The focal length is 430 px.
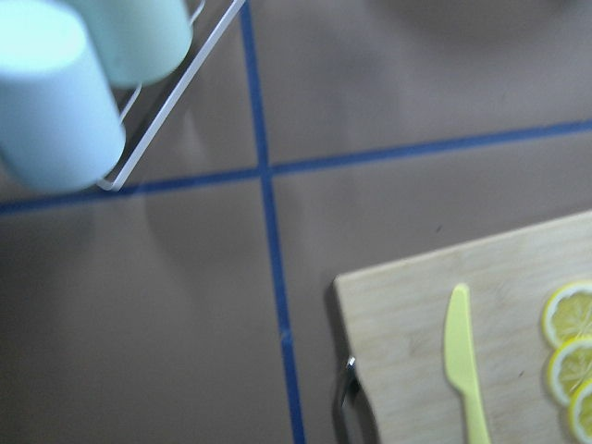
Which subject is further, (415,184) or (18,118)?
(415,184)

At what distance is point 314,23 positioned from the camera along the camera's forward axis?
35.9 centimetres

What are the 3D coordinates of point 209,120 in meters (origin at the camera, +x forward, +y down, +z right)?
(0.355, -0.086, -0.072)

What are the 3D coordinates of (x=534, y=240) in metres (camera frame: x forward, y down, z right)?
(0.339, 0.013, 0.188)

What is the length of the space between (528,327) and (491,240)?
0.239 ft

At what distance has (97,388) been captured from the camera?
0.34 meters

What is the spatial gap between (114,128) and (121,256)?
4.95 inches

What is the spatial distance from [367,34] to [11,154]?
27.6 centimetres

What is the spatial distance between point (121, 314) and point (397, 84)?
0.959ft

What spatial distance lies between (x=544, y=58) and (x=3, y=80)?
1.268 ft

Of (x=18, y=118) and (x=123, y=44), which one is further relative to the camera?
(x=123, y=44)

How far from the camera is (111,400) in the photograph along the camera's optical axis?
13.36 inches

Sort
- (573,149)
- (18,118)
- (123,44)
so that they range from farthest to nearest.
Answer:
(573,149), (123,44), (18,118)

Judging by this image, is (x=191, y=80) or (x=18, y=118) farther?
(x=191, y=80)

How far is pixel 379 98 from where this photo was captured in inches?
14.06

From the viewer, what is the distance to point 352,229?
35.1 cm

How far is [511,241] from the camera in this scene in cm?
33.9

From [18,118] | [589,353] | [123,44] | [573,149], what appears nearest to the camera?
[18,118]

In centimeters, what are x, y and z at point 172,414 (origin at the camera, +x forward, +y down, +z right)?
(34.0, 15.0, -9.8)

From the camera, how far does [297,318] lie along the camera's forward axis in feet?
1.14

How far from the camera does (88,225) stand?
1.144 ft

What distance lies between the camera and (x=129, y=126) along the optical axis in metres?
0.35

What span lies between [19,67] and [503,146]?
1.112 feet
